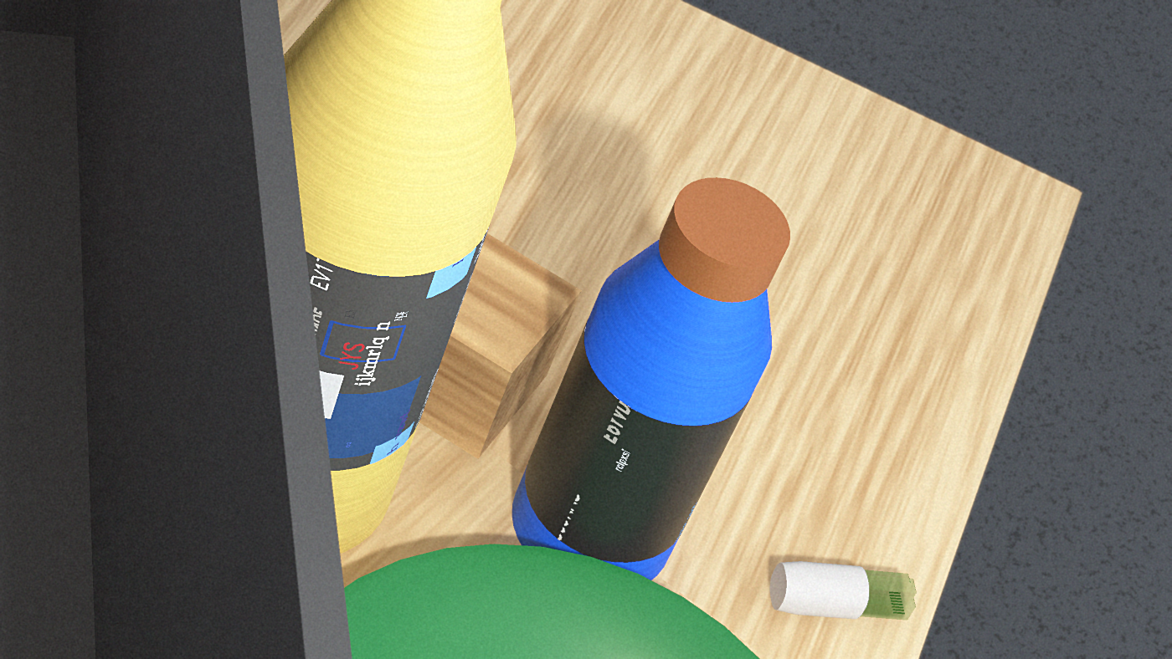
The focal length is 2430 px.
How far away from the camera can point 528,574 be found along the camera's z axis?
64.6cm

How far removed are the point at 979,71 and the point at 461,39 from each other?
1.671m

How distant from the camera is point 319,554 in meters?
0.379

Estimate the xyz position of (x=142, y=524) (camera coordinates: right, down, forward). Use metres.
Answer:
(-0.099, 0.044, 0.542)

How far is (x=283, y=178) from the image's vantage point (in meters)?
0.430

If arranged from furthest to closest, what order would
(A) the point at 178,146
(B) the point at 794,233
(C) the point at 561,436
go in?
(B) the point at 794,233 > (C) the point at 561,436 > (A) the point at 178,146

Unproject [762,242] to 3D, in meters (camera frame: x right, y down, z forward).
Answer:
(0.043, -0.021, 0.593)

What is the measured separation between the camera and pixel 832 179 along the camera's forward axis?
81.2 cm

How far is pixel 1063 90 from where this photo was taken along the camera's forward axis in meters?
2.168

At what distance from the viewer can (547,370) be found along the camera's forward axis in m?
0.712

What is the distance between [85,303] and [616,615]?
173 mm

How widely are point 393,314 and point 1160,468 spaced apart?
1399 mm

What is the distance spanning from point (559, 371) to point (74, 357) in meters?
0.143

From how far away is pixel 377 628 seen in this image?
624 millimetres

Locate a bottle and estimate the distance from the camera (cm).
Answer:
[657, 383], 60.6 cm

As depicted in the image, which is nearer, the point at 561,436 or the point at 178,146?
the point at 178,146

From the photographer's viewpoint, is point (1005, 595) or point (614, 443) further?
point (1005, 595)

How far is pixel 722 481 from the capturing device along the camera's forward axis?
2.329ft
